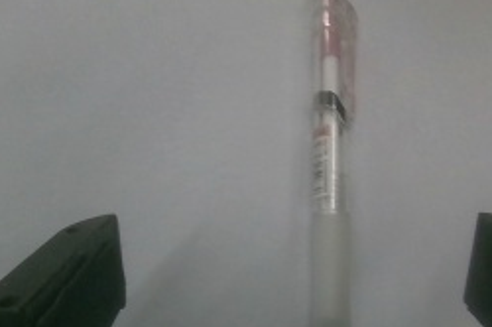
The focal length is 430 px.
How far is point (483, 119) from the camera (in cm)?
16.2
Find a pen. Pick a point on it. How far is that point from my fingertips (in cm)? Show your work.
Where the fingertips would meet: pixel (290, 237), depth: about 11.4 cm
Pen: pixel (335, 18), depth: about 16.8 cm
Ahead = object depth - fingertip depth = 16.8 - 11.4 = 5.4 cm
Right of the fingertips: about 2.2 cm
Down from the fingertips: about -8.2 cm
Distance = sqrt(ahead^2 + right^2 + down^2) = sqrt(5.4^2 + 2.2^2 + (-8.2)^2) = 10.1 cm
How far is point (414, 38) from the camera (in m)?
0.17
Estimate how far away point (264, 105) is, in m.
0.15
